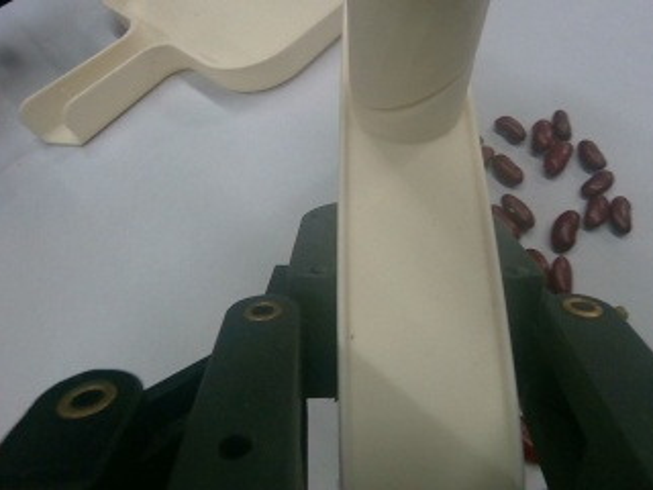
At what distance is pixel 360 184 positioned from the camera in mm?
86

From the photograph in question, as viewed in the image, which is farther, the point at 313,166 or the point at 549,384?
the point at 313,166

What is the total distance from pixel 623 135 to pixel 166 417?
18.5 cm

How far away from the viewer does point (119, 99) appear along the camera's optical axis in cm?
24.9

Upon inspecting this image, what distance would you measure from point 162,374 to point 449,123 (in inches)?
5.44

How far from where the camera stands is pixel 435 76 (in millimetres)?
78

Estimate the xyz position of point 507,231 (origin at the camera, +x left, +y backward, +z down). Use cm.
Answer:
(-3.9, -9.2, -0.3)

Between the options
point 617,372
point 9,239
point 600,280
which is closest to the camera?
point 617,372

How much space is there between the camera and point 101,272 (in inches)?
7.98

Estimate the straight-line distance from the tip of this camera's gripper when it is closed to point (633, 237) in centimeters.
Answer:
9.5

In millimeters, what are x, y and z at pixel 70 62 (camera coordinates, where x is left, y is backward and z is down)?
(164, -299, -118)

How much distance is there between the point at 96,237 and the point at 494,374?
199 millimetres

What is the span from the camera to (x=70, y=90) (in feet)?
0.826

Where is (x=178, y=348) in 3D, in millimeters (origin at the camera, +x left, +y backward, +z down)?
(56, -174, 39)

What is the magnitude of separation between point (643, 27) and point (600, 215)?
0.108m

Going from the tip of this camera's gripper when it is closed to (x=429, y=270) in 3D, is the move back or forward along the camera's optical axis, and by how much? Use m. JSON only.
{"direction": "back", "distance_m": 0.035}

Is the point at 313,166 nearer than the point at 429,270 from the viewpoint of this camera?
No

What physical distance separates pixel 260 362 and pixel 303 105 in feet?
0.592

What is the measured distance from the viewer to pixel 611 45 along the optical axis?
0.618ft

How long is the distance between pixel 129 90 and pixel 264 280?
147 millimetres

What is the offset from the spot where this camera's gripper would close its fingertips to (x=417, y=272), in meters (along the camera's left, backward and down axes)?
(0.003, 0.035, -0.002)

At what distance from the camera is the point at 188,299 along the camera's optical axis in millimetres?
183

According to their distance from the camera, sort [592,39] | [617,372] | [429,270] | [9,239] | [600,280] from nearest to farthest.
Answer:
[617,372] < [429,270] < [600,280] < [592,39] < [9,239]

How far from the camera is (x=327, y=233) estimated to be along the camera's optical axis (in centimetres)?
9.6

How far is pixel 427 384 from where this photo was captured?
0.067 metres

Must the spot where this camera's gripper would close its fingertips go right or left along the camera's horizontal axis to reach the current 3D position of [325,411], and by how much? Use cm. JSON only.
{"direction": "left", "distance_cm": 1.9}

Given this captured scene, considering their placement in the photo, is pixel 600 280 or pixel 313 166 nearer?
pixel 600 280
